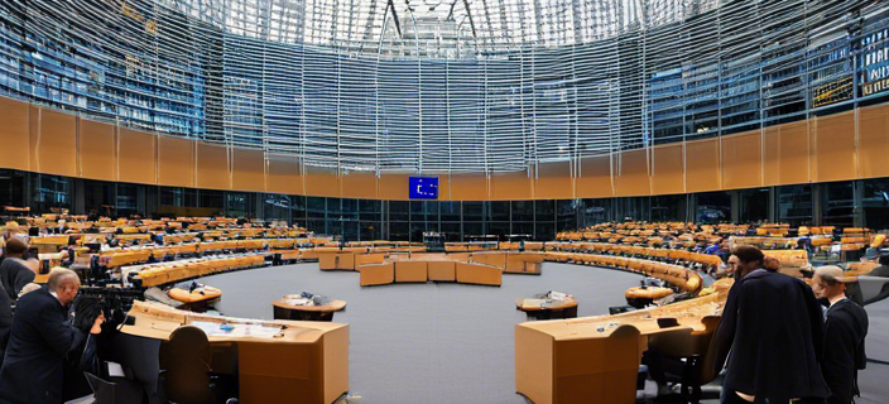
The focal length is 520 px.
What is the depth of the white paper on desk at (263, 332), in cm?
454.1
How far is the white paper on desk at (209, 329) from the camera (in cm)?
460.2
